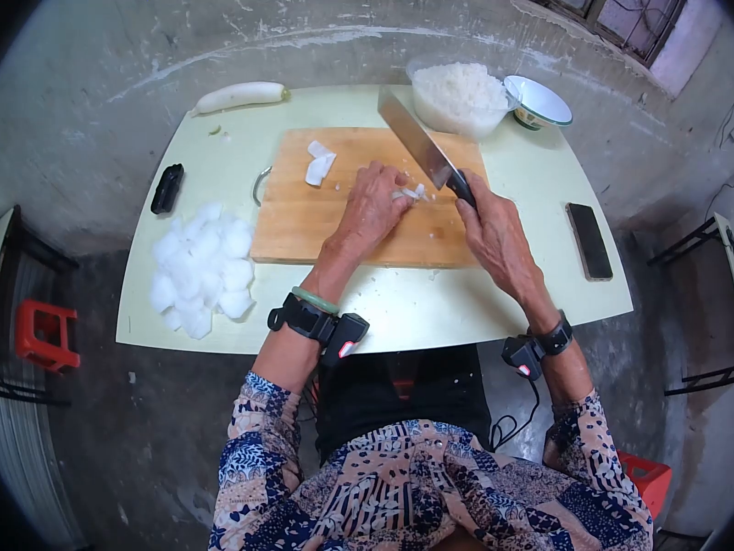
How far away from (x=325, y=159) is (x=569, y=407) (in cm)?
53.8

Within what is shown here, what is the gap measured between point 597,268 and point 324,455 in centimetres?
62.9

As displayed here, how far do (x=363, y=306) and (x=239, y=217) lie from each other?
0.248m

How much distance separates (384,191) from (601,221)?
48.6cm

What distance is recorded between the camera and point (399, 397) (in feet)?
1.901

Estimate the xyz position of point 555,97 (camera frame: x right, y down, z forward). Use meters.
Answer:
(0.462, -0.442, 0.480)

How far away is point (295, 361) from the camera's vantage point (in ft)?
1.042

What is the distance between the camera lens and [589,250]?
1.363 feet

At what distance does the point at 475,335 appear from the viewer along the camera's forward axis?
37.4 cm

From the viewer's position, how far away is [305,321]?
31.8cm

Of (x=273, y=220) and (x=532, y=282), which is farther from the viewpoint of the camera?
(x=273, y=220)

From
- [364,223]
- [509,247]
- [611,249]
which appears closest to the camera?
[509,247]

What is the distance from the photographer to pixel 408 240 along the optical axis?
0.403 metres

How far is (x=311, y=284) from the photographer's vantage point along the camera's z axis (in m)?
0.330

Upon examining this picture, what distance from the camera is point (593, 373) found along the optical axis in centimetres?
105.6

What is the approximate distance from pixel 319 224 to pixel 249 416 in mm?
273

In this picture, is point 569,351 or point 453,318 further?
point 453,318

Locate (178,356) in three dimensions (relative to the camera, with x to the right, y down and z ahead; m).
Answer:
(-0.812, 0.351, 0.983)

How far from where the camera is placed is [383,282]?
39.9 cm

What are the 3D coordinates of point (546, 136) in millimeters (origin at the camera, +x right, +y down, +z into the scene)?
(448, -350, 541)

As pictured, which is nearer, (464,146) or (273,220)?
(273,220)

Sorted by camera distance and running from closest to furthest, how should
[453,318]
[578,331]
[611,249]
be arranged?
[453,318], [611,249], [578,331]

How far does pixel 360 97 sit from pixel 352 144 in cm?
18.0
